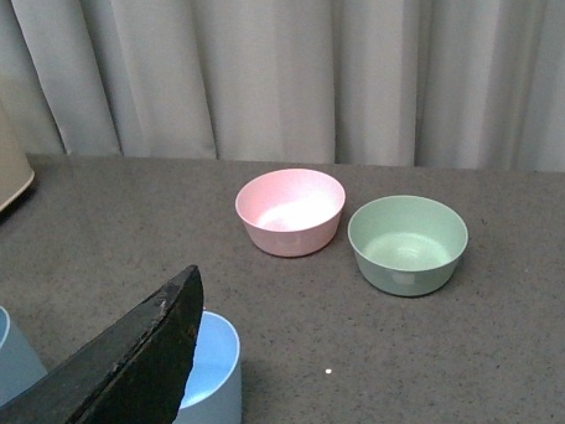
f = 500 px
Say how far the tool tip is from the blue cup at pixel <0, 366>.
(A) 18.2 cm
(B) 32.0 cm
(B) 32.0 cm
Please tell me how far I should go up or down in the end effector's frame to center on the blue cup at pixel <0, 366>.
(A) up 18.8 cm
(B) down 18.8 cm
(B) down 18.8 cm
